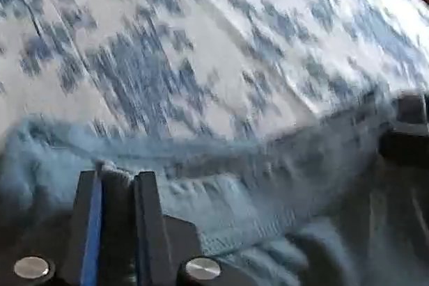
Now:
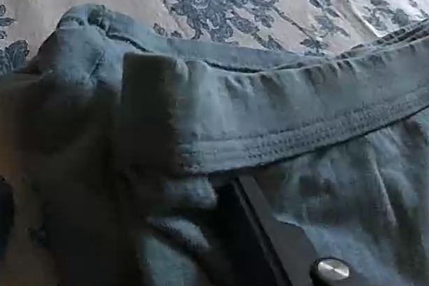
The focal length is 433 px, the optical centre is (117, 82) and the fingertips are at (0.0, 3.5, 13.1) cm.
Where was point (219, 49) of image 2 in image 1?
[151, 144]
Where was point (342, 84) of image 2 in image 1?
[270, 168]
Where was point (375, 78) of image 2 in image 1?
[304, 158]
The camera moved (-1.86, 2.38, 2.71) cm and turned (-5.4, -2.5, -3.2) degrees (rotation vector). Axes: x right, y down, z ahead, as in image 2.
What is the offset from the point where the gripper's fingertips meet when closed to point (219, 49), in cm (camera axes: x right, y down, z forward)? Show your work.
Same point in image 1: (151, 144)
Lens distortion: small
With the camera's turn undone = (151, 144) rotated by (5.4, 2.5, 3.2) degrees = (167, 105)
Parallax in y = 105 - 49 = 56 px
Pixels from centre = 105 - 82 = 23 px
Depth = (focal length * move down - pixels from centre * move ahead) / parallax = (433 * 2.38 - 23 * 2.71) / 56 = (1030.54 - 62.33) / 56 = 968.21 / 56 = 17.3 cm
Right of the camera = (x - centre x) * depth / focal length = (219 - 117) * 17.3 / 433 = 4.1 cm
Down from the camera = (y - centre y) * depth / focal length = (49 - 82) * 17.3 / 433 = -1.3 cm
Offset = (right, down, depth) - fingertips = (4.1, -1.3, 17.3) - (0.0, 3.5, 13.1) = (4.1, -4.8, 4.2) cm
Between the fingers? no
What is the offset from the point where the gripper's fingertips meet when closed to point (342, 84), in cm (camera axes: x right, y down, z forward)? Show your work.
Same point in image 1: (270, 168)
Lens distortion: too large to triangulate
Depth: about 14.1 cm
Right of the camera: about 8.1 cm
Down from the camera: about 0.1 cm
Offset = (right, down, depth) - fingertips = (8.1, 0.1, 14.1) - (0.0, 3.5, 13.1) = (8.1, -3.4, 1.0) cm
Between the fingers? no
